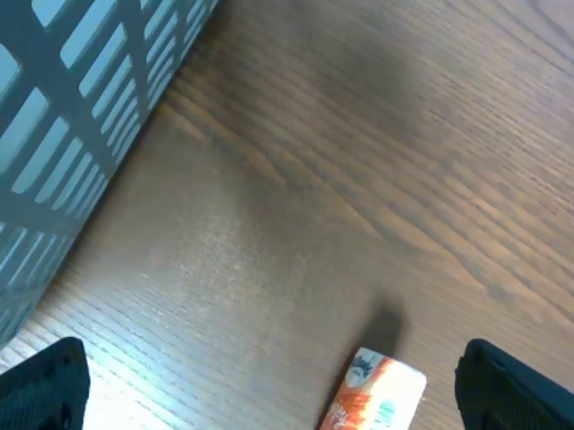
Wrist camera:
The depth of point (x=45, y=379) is 7.8 cm.
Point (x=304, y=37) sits 33.9 cm from the camera.
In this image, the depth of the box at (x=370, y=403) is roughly 26.0 cm.
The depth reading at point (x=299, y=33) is 33.9 cm.
